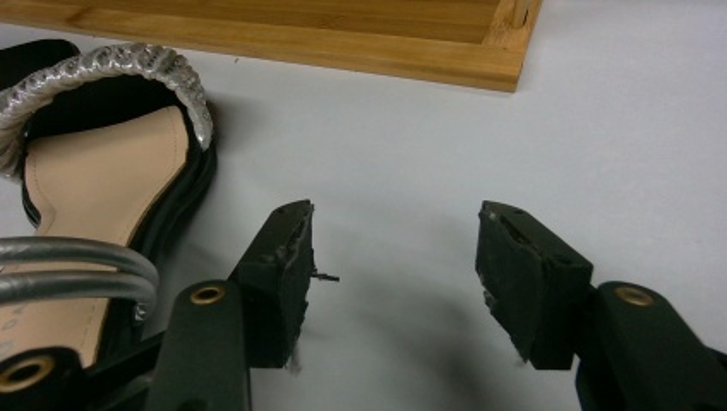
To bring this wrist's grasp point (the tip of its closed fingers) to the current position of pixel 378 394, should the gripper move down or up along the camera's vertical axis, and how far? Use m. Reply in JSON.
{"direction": "down", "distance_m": 0.050}

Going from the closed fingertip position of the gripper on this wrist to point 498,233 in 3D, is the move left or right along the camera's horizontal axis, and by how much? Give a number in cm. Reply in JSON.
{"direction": "right", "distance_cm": 2.2}

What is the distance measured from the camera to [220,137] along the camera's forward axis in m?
0.186

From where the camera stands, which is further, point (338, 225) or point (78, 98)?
point (78, 98)

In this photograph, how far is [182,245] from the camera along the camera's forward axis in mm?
153

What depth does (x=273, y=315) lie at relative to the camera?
7.0cm

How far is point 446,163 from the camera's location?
0.154 meters

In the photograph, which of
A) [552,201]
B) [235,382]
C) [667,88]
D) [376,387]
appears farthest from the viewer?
[667,88]

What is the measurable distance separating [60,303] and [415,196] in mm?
115

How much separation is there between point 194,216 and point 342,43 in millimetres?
116

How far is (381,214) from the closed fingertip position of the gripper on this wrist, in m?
0.034

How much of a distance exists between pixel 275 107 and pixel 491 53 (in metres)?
0.109

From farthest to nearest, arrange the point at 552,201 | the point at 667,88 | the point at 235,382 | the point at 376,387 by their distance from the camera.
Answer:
1. the point at 667,88
2. the point at 552,201
3. the point at 376,387
4. the point at 235,382

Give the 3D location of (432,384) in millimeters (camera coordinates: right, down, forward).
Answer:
(21, 53, 111)

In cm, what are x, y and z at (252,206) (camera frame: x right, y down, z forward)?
(-4.7, 0.1, 15.9)

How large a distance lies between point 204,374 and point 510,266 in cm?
6.2

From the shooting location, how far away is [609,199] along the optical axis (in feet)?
0.439

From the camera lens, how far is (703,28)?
6.83 inches

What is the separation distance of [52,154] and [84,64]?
57 millimetres

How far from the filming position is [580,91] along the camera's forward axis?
16.4cm

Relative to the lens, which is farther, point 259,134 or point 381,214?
point 259,134

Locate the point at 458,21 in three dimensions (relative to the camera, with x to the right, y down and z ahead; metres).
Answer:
(0.051, -0.098, 0.198)

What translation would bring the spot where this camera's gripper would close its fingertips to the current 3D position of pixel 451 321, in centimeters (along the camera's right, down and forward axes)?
(2.0, 3.1, 0.7)

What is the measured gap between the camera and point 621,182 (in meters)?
0.137

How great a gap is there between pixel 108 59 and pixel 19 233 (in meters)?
0.096

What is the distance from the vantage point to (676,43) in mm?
171
